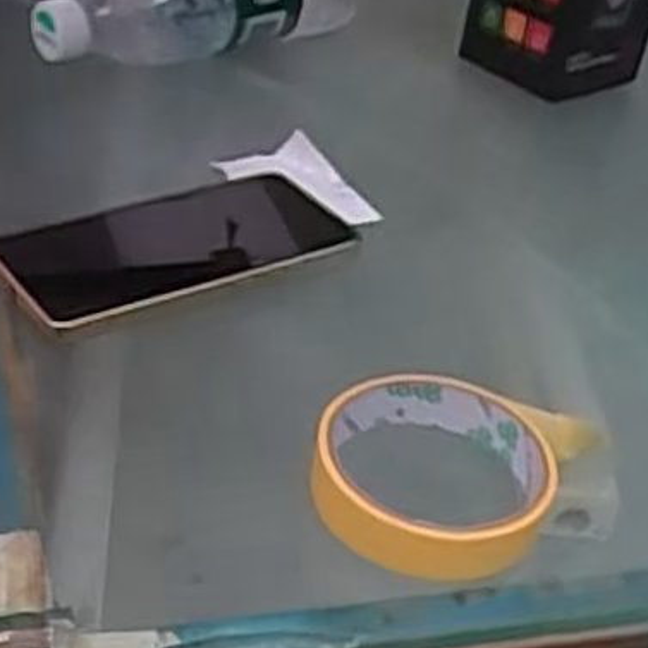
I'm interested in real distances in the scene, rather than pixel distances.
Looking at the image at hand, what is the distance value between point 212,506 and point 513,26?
1.157 feet

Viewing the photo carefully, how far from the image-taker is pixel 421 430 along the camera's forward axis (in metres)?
0.454

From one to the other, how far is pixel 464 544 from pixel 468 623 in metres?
0.027

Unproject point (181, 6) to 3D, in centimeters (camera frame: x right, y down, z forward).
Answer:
(-8.4, -18.6, 68.5)

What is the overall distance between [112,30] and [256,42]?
9.6 centimetres

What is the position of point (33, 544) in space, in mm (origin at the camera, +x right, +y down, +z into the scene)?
(-96, 73, 372)

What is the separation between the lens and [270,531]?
0.655 m

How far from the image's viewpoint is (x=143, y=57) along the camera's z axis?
2.292 ft

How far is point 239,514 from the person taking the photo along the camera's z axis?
651 mm

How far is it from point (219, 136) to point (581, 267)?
0.317 metres

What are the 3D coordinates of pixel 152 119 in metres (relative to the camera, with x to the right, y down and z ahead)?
(-0.116, -0.137, 0.776)

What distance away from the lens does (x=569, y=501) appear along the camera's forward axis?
63.1 centimetres

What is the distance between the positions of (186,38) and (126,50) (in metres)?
0.049

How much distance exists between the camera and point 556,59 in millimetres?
731

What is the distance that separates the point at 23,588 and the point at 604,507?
1.215 ft

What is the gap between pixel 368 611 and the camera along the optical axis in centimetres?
37.5

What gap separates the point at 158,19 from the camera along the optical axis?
0.692 metres

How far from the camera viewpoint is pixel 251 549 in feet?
2.169
